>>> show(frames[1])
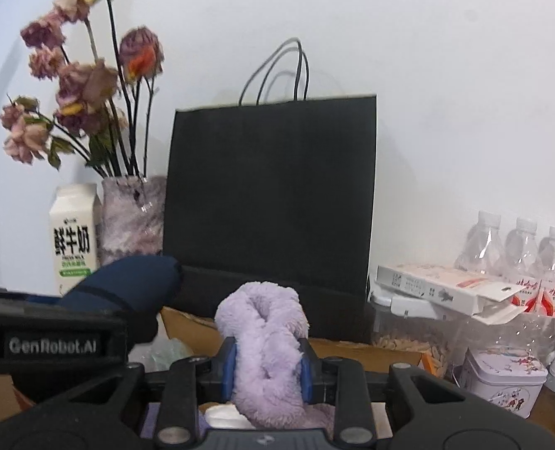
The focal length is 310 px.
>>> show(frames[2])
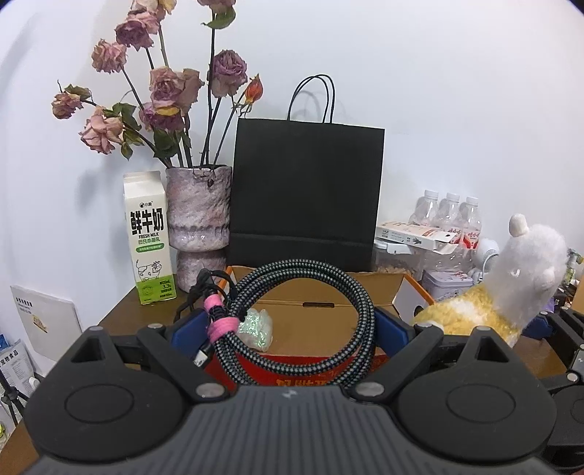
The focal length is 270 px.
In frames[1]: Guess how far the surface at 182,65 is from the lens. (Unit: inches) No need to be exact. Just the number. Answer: 18
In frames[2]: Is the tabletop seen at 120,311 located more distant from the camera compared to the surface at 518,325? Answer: yes
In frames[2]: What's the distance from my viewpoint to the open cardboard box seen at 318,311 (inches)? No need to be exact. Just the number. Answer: 19
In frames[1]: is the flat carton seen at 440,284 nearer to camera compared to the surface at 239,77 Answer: yes
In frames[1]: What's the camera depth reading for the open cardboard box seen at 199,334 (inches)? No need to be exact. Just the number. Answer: 14
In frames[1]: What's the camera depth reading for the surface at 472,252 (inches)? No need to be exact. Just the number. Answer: 14
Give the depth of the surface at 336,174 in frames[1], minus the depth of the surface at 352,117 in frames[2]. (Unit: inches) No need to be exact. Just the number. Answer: -8
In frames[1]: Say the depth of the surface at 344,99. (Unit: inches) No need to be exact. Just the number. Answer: 11
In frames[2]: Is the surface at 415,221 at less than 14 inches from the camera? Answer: no
